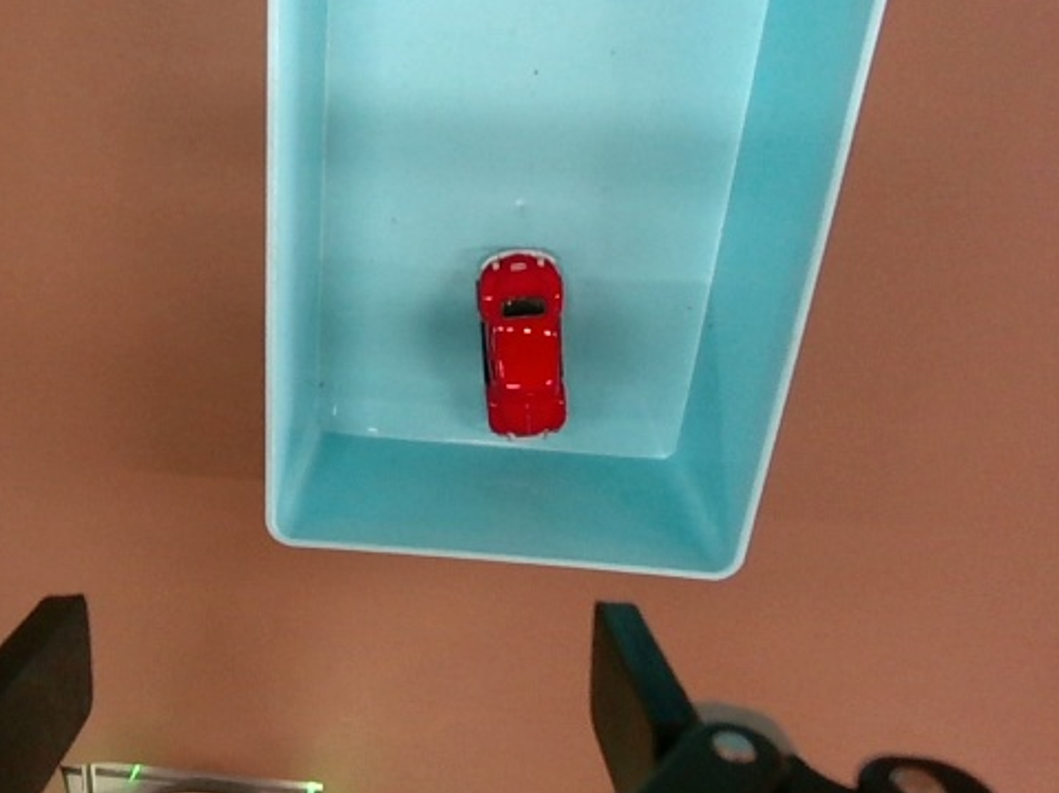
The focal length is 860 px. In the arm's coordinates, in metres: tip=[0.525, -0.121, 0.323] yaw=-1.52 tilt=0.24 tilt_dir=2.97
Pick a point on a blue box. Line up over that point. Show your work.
Blue box: at (600, 65)
Where the gripper would land: (409, 217)
Gap right in the image ≈ 0.099 m
Gap up in the image ≈ 0.081 m
Image right, in the arm's axes = (cos(yaw), sin(yaw)) = (cos(-1.52), sin(-1.52)) = (0.051, -0.999)
Image up, in the arm's axes = (-sin(yaw), cos(yaw)) = (0.999, 0.051)
Move = gap right × image right + gap up × image up = 0.099 × (0.051, -0.999) + 0.081 × (0.999, 0.051) = (0.086, -0.095) m
New position = tip + move = (0.525, -0.121) + (0.086, -0.095) = (0.611, -0.216) m
Length of the move = √(0.086² + (-0.095)²) = 0.128 m
Already lined up (within 0.02 m)? 0.128 ≥ 0.02, so no
